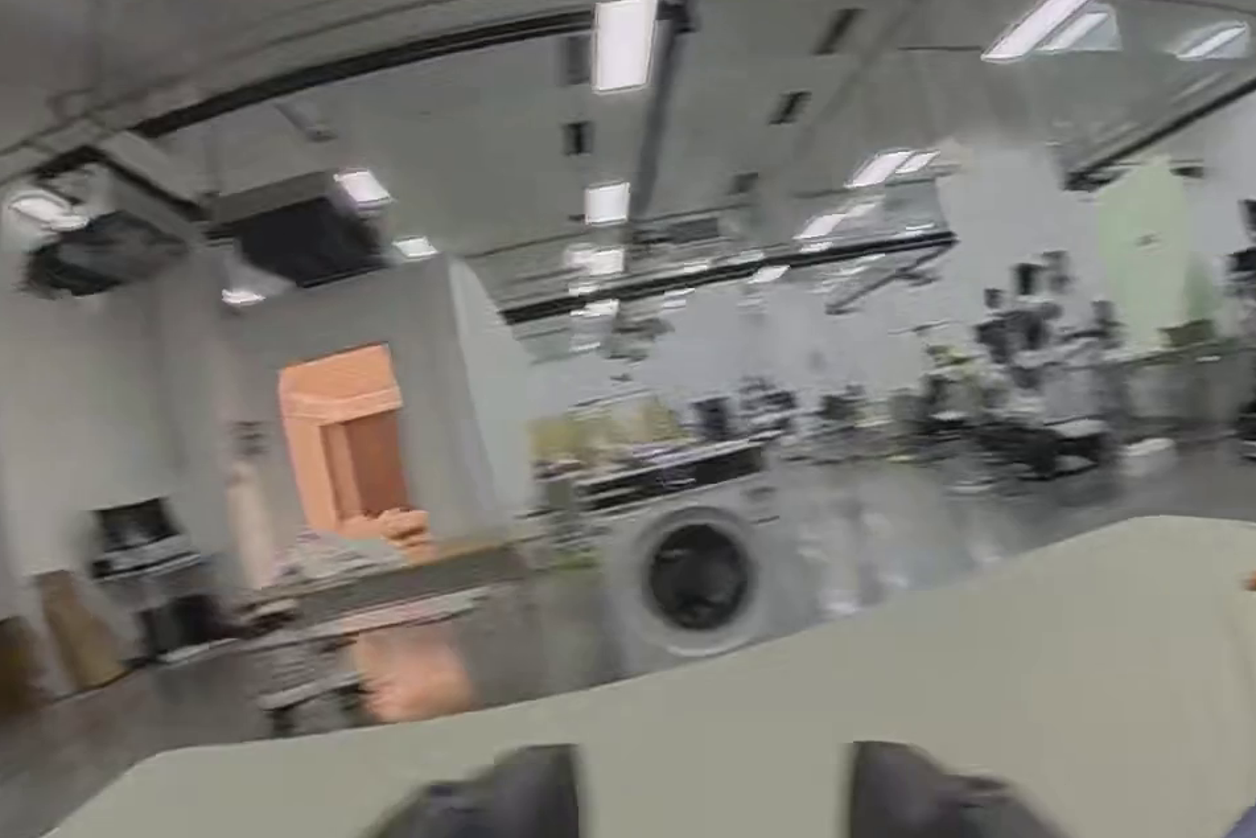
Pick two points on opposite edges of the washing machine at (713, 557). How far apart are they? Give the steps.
Real size ≈ 63.2 cm
Endpoints: (603, 590), (792, 534)
Size in pixels = sqrt((792 - 603)^2 + (590 - 534)^2) = 197 px
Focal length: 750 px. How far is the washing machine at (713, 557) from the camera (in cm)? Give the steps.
Depth = focal length * real size / size in pixels = 750 * 63.2 / 197 = 240.6 cm
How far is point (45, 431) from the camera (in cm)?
429.5
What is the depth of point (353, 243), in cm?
624.1
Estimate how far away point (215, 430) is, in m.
5.877
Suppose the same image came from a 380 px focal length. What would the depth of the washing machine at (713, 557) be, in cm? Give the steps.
Depth = focal length * real size / size in pixels = 380 * 63.2 / 197 = 121.9 cm
